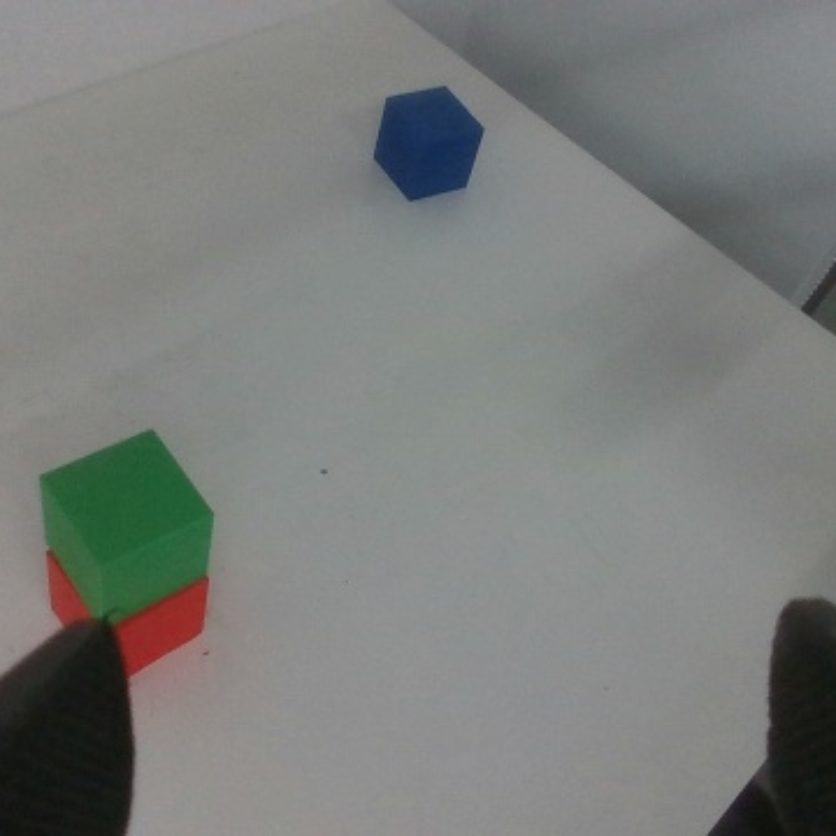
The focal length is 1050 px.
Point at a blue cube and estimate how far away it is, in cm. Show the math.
Position in the image: (430, 131)
Opposite edges: (373, 153), (481, 133)
Apparent size = √((481 - 373)² + (153 - 133)²) = 110 px
True size ≈ 7.9 cm
Distance = focal length · true size / apparent size = 1050 · 7.9 / 110 = 75.4 cm
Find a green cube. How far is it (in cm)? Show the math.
Position in the image: (126, 514)
Opposite edges: (91, 454), (166, 596)
Apparent size = √((166 - 91)² + (596 - 454)²) = 161 px
True size ≈ 6.6 cm
Distance = focal length · true size / apparent size = 1050 · 6.6 / 161 = 43.0 cm
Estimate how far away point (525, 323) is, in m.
0.669
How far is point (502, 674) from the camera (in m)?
0.514
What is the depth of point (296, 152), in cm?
73.1
